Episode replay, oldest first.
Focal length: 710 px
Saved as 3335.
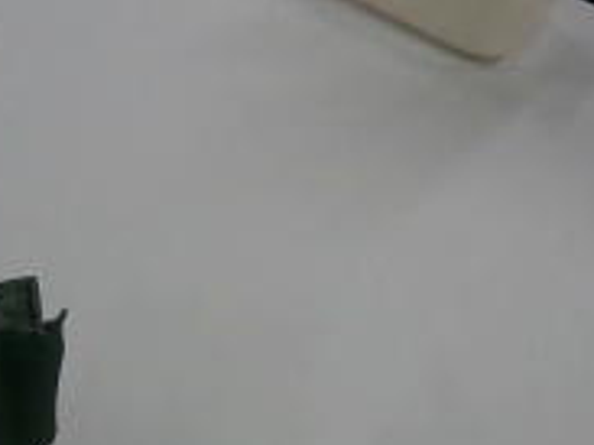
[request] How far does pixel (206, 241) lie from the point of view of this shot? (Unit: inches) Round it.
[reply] 10 in.
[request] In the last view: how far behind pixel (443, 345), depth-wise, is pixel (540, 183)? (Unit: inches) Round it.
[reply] The gap is 4 in.
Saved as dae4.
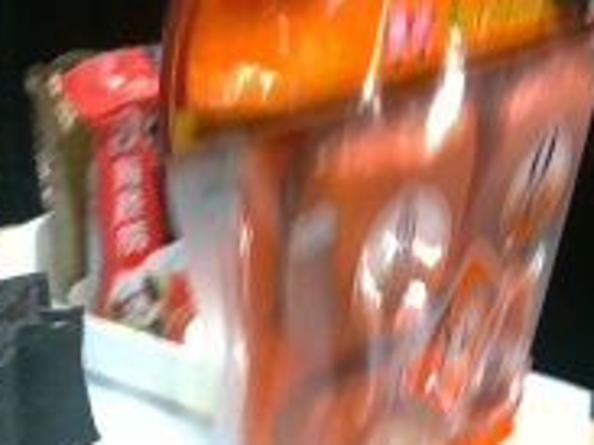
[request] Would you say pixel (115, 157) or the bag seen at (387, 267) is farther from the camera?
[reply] It would be pixel (115, 157).
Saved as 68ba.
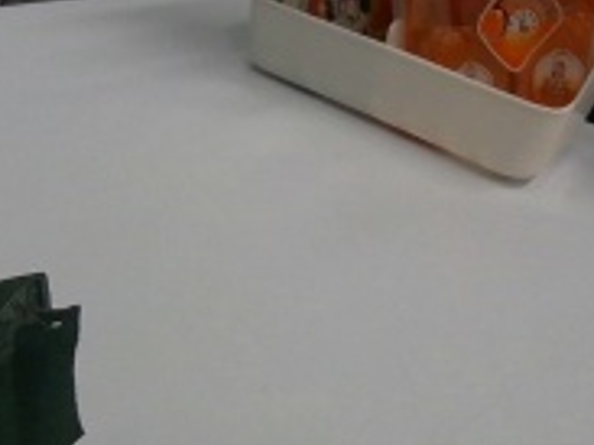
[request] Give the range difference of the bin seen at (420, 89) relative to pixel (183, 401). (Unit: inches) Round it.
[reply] 8 in more distance.
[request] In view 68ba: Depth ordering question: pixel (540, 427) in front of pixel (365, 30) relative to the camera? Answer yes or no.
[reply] yes
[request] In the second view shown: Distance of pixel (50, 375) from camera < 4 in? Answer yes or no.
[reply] yes
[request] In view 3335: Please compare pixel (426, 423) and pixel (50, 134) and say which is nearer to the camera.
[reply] It's pixel (426, 423).
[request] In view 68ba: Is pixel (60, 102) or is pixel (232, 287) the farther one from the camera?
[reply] Pixel (60, 102) is deeper.
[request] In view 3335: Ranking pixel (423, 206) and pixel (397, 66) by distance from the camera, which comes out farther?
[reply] Pixel (397, 66), by depth.
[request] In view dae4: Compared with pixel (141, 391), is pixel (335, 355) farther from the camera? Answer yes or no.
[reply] no
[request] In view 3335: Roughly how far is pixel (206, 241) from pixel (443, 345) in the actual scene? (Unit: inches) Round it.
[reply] They're about 3 in apart.
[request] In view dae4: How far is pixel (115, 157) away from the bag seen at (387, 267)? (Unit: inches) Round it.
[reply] 10 in
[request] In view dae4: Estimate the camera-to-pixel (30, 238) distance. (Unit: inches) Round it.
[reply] Maybe 24 in.
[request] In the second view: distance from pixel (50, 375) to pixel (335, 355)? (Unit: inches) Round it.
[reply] Approximately 5 in.
